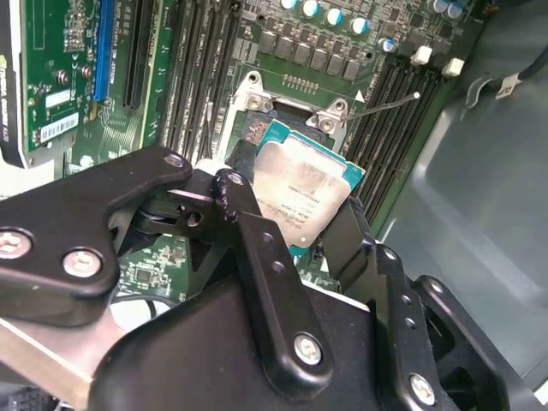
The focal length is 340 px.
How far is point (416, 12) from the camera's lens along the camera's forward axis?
0.191 m

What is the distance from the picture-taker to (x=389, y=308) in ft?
0.287

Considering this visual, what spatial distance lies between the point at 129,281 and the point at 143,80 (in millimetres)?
159

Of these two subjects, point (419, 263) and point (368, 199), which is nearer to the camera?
point (419, 263)

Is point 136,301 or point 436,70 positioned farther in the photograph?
point 136,301

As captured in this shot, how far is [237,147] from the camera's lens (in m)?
0.140

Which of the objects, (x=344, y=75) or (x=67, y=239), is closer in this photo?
(x=67, y=239)

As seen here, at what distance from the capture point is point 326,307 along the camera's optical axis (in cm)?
8.4

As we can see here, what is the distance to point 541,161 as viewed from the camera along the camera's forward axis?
0.142 metres

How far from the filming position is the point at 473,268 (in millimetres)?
161

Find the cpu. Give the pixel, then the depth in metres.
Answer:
[304, 190], 0.142 metres

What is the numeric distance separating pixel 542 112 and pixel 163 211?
164mm

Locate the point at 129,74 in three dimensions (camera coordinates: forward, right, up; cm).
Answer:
(19.5, -8.3, 7.5)

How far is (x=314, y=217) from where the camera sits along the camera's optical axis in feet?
0.486

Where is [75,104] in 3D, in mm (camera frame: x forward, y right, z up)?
(180, -106, 53)

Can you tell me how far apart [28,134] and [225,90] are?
0.107 metres

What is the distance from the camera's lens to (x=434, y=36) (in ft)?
0.645

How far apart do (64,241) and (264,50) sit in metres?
0.168
